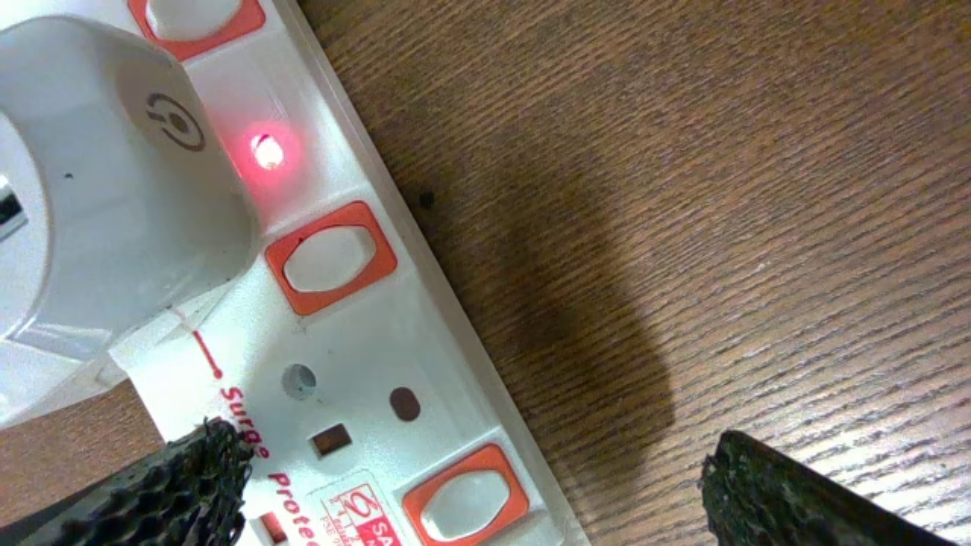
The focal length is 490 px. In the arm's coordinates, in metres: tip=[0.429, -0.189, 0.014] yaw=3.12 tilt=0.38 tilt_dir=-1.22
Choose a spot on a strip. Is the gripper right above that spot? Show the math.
Strip: pixel (349, 410)
Where the gripper would land: (481, 449)
Error right in the image ≈ -0.025 m
Error up in the image ≈ 0.007 m
Image right, in the arm's axes = (cos(yaw), sin(yaw)) = (cos(3.12), sin(3.12)) = (-1.000, 0.022)
Image up, in the arm's axes = (-sin(yaw), cos(yaw)) = (-0.022, -1.000)
Move = error right × image right + error up × image up = -0.025 × (-1.000, 0.022) + 0.007 × (-0.022, -1.000) = (0.025, -0.008) m
Goal = tip + move = (0.429, -0.189) + (0.025, -0.008) = (0.454, -0.197) m
Distance to move = √(0.025² + (-0.008)²) = 0.026 m
Lined up (within 0.02 m)? 0.026 ≥ 0.02, so no
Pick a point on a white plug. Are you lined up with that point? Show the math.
White plug: pixel (105, 228)
Where the gripper would land: (481, 449)
Error right in the image ≈ -0.046 m
Error up in the image ≈ 0.042 m
Image right, in the arm's axes = (cos(yaw), sin(yaw)) = (cos(3.12), sin(3.12)) = (-1.000, 0.022)
Image up, in the arm's axes = (-sin(yaw), cos(yaw)) = (-0.022, -1.000)
Move = error right × image right + error up × image up = -0.046 × (-1.000, 0.022) + 0.042 × (-0.022, -1.000) = (0.045, -0.043) m
Goal = tip + move = (0.429, -0.189) + (0.045, -0.043) = (0.474, -0.232) m
Distance to move = √(0.045² + (-0.043)²) = 0.062 m
Lined up (within 0.02 m)? 0.062 ≥ 0.02, so no
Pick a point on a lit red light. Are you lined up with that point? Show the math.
Lit red light: pixel (269, 149)
Where the gripper would land: (481, 449)
Error right in the image ≈ -0.040 m
Error up in the image ≈ 0.058 m
Image right, in the arm's axes = (cos(yaw), sin(yaw)) = (cos(3.12), sin(3.12)) = (-1.000, 0.022)
Image up, in the arm's axes = (-sin(yaw), cos(yaw)) = (-0.022, -1.000)
Move = error right × image right + error up × image up = -0.040 × (-1.000, 0.022) + 0.058 × (-0.022, -1.000) = (0.039, -0.059) m
Goal = tip + move = (0.429, -0.189) + (0.039, -0.059) = (0.468, -0.248) m
Distance to move = √(0.039² + (-0.059)²) = 0.071 m
Lined up (within 0.02 m)? 0.071 ≥ 0.02, so no
